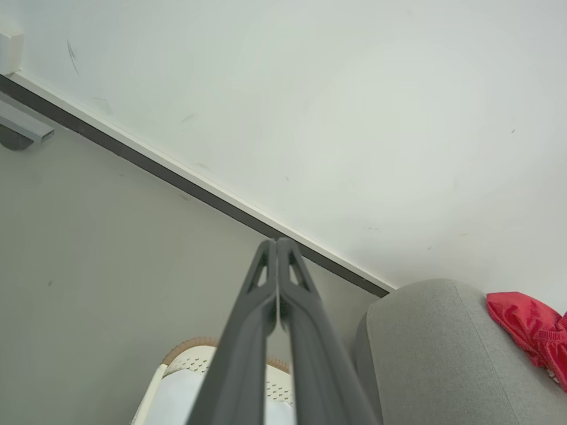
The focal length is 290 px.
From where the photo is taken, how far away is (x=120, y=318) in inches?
18.90

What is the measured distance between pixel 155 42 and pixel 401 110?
53.0 cm

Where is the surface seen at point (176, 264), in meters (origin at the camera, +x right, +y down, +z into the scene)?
(-0.236, 0.116, 0.623)

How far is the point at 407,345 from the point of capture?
0.581 metres

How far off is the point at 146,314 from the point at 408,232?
71.0 centimetres

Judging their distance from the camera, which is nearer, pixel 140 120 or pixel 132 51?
pixel 132 51

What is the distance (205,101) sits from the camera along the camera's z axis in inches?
25.29

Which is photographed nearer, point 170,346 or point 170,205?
point 170,346

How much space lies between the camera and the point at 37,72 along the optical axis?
1.995 ft

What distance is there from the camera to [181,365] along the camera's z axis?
406 millimetres

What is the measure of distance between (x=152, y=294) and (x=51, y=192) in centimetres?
29.1

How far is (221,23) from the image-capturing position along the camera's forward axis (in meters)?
0.553

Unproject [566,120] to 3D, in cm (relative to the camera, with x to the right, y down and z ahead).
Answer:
(61.8, -20.1, 63.8)

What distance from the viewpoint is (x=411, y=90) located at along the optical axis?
61.6cm

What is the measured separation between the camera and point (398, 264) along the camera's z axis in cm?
92.6

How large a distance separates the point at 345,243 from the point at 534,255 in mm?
568

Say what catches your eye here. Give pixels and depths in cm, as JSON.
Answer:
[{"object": "basket", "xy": [184, 381], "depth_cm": 42.4}]

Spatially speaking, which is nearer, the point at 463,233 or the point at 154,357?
the point at 154,357
